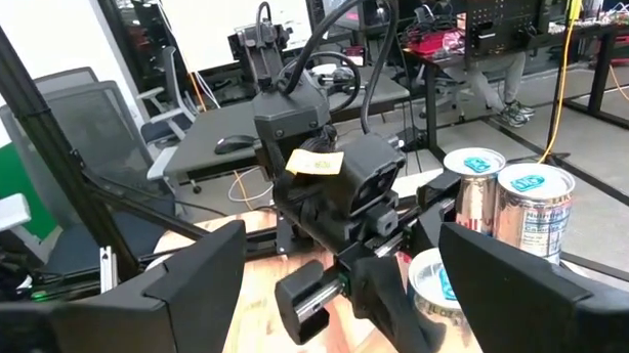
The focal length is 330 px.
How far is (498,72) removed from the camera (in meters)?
3.021

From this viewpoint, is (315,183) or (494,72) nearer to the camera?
(315,183)

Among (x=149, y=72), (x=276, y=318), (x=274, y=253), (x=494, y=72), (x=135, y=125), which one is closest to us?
(x=276, y=318)

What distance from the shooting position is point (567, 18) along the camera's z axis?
2211 millimetres

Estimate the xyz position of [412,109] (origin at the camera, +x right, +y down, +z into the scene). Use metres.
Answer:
(0.941, -0.641, 3.167)

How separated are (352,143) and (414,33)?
2.961 m

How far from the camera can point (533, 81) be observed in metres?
3.576

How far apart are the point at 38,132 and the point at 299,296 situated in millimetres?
538

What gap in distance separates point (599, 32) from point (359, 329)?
2886mm

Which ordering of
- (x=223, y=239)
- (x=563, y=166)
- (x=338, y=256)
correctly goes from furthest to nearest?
(x=563, y=166) > (x=338, y=256) > (x=223, y=239)

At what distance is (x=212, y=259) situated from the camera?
0.077 metres

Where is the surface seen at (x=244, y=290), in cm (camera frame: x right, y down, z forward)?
(-12.9, 20.9, 60.8)

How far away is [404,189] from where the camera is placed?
0.784 meters

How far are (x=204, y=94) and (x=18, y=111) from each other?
2.639 metres

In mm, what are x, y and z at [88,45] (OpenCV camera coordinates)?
(-1905, -1106, 2792)

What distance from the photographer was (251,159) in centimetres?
102.9

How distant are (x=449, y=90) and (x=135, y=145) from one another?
271.4cm

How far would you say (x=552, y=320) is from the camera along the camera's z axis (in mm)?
61

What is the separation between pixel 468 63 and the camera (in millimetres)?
2186

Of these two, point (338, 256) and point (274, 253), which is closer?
point (338, 256)

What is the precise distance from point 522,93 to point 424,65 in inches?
60.82

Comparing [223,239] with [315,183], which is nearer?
[223,239]

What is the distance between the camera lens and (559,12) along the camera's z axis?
2.261 meters
